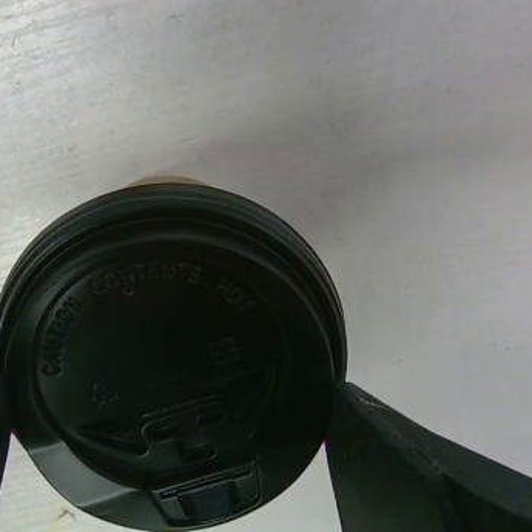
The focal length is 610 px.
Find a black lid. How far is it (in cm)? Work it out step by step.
Location: (170, 340)
Opposite edges: (11, 411), (337, 299)
Span in the image = √((337 - 11)² + (411 - 299)²) = 345 px
Actual span ≈ 8.0 cm
Depth = focal length · actual span / span in the image = 610 · 8.0 / 345 = 14.1 cm
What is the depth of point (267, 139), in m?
0.22
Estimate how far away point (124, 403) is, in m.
0.14
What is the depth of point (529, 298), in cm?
24.9
